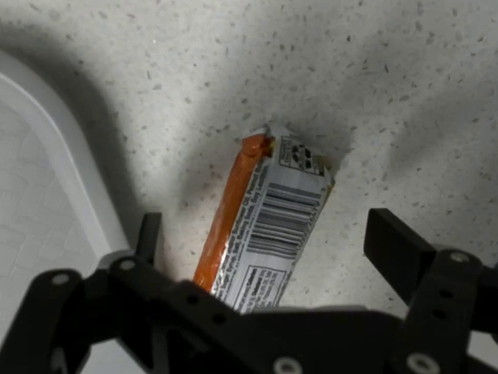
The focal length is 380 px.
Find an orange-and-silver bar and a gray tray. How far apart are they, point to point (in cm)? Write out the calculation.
Orange-and-silver bar: at (272, 217), depth ≈ 16.0 cm
Gray tray: at (78, 166), depth ≈ 14.9 cm
Gap in the image plane ≈ 8.1 cm
Depth gap = 16.0 - 14.9 = 1.1 cm
Total distance = √(gap in the image plane² + depth gap²) = √(8.1² + 1.1²) = 8.2 cm
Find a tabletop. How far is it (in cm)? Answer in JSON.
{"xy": [195, 77], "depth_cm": 16.1}
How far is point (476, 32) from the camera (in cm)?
17.1
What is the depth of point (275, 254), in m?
0.17
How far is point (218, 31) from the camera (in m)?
0.16
